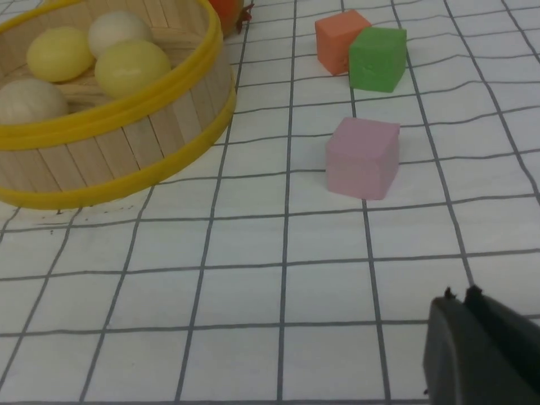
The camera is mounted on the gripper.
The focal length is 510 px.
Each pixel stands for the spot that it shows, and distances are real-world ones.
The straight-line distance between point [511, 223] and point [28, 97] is twelve inches.
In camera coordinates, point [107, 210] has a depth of thirteen inches.
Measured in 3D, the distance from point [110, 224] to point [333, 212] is six inches.
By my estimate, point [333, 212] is twelve inches from the camera.
